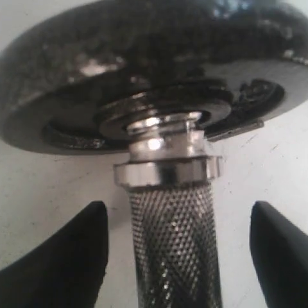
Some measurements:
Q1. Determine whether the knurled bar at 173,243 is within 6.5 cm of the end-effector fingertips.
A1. Yes

